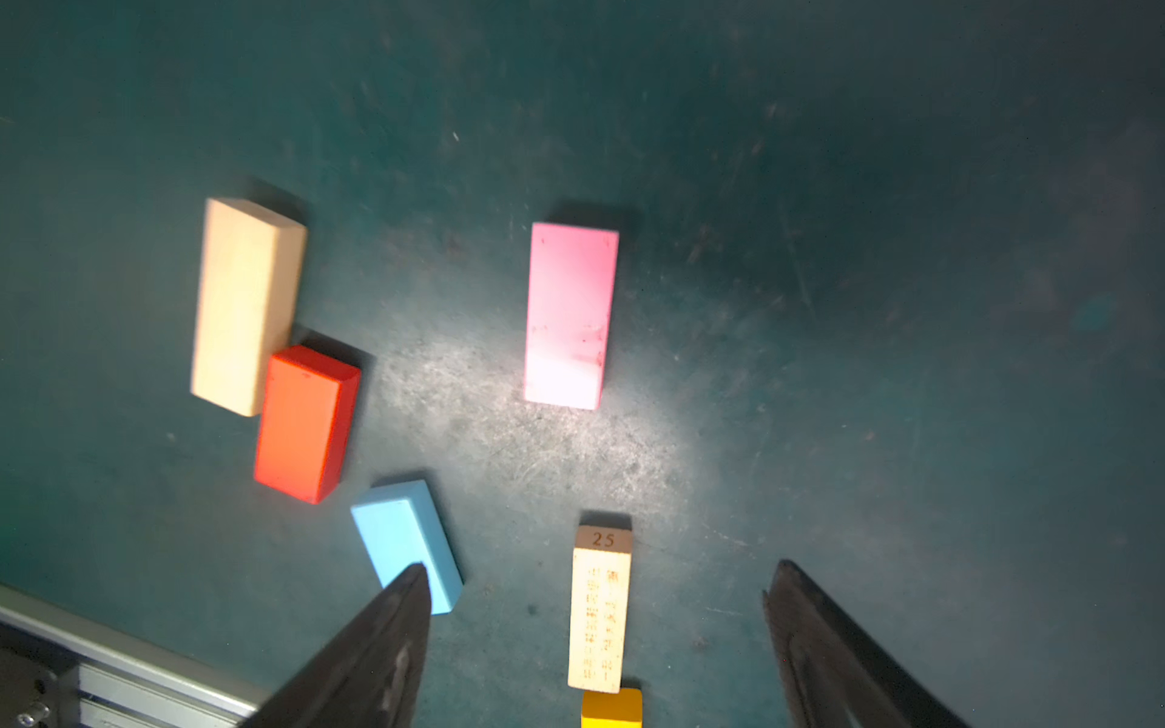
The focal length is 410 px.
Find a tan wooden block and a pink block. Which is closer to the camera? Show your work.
Tan wooden block: at (601, 582), depth ≈ 17.6 cm
Pink block: at (572, 253), depth ≈ 13.7 cm
Compare the depths: 13.7 < 17.6
Answer: pink block
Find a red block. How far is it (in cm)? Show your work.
Pixel: (313, 385)
Edges: (289, 494), (318, 353)
Size in the image = √((318 − 289)² + (494 − 353)²) = 144 px
Actual size ≈ 6.0 cm
Distance = focal length × actual size ÷ size in the image = 410 × 6.0 ÷ 144 = 17.1 cm
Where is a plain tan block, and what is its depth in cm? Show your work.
Pixel: (252, 241)
Edges: (238, 413), (257, 205)
Size in the image = √((257 − 238)² + (413 − 205)²) = 209 px
Actual size ≈ 7.8 cm
Distance = focal length × actual size ÷ size in the image = 410 × 7.8 ÷ 209 = 15.3 cm
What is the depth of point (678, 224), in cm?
14.6
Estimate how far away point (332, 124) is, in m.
0.150
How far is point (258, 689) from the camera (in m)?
0.235
